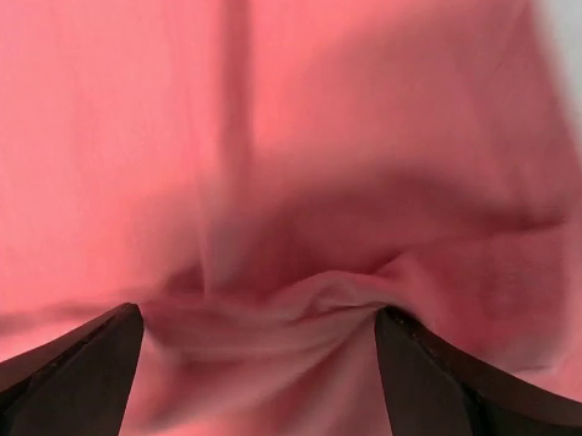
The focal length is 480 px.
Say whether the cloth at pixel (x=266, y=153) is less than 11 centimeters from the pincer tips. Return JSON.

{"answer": true}

